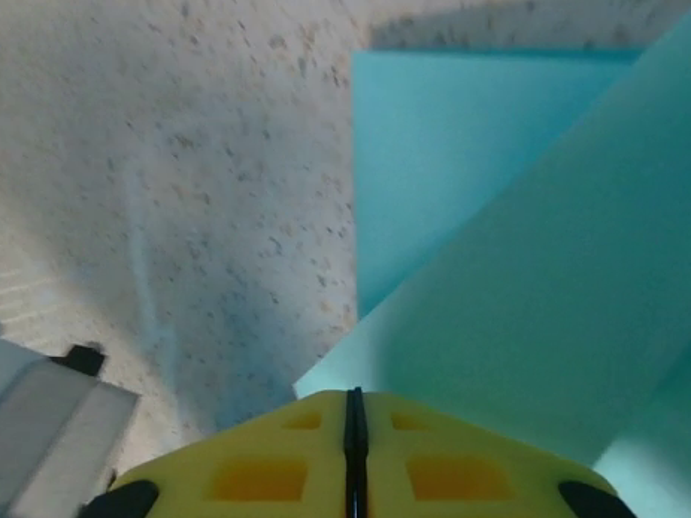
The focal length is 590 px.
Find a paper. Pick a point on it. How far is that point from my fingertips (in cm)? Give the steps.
Where the fingertips would meet: at (355, 420), depth ≈ 9.3 cm
Paper: at (551, 315), depth ≈ 7.5 cm
Ahead = object depth − fingertip depth = 7.5 − 9.3 = -1.8 cm
Right of the fingertips ≈ 2.5 cm
Down from the fingertips ≈ -2.0 cm
Distance = √(ahead² + right² + down²) = √((-1.8)² + 2.5² + (-2.0)²) = 3.7 cm
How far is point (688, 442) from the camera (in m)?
0.075
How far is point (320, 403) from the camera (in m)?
0.082
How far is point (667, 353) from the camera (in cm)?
6.9
